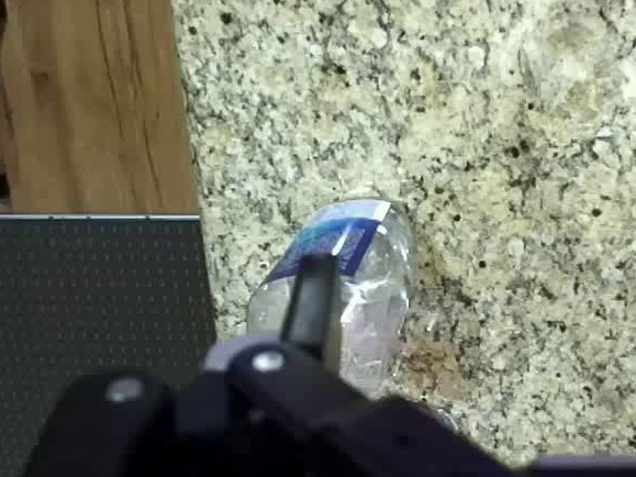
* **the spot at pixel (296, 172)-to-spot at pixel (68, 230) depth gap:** 1077 mm.
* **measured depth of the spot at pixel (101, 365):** 1657 mm.
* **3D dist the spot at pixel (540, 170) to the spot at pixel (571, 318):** 96 mm.
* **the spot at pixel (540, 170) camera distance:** 452 mm.
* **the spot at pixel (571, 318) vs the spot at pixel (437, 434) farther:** The spot at pixel (571, 318).
